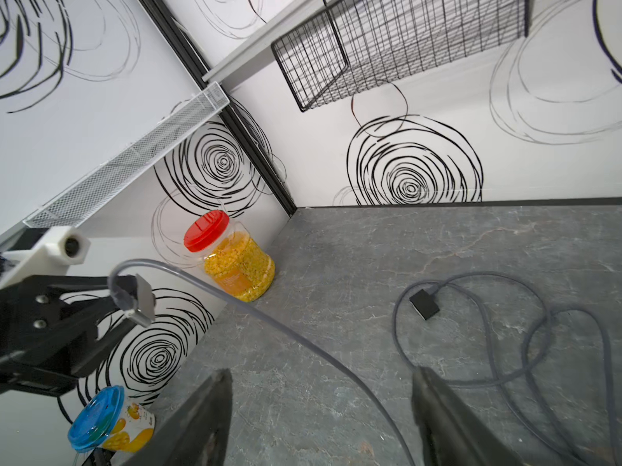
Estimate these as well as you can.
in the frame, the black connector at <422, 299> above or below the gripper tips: above
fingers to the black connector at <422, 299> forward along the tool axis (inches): 11
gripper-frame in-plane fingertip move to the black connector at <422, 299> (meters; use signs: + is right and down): (+0.16, +0.19)
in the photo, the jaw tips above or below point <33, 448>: above
